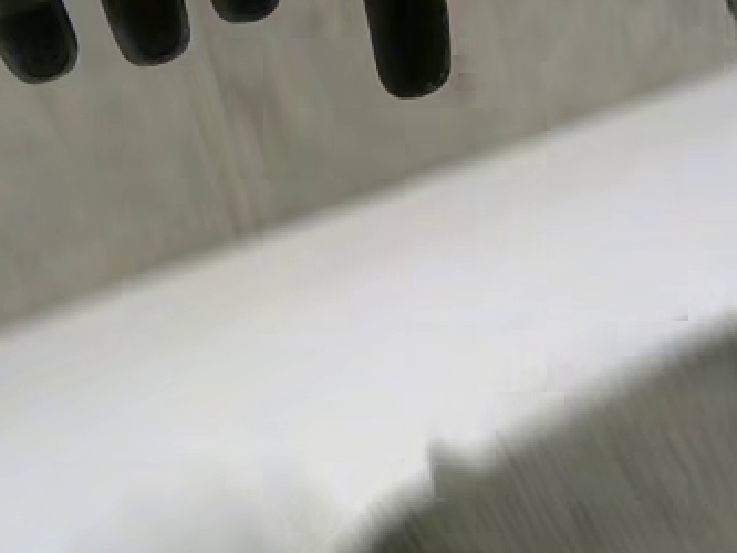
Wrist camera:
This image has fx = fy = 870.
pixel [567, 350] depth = 42 centimetres
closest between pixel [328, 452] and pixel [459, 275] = pixel [328, 452]
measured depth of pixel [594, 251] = 51 centimetres
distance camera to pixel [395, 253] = 59 centimetres
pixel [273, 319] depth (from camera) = 54 centimetres
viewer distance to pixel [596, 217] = 56 centimetres
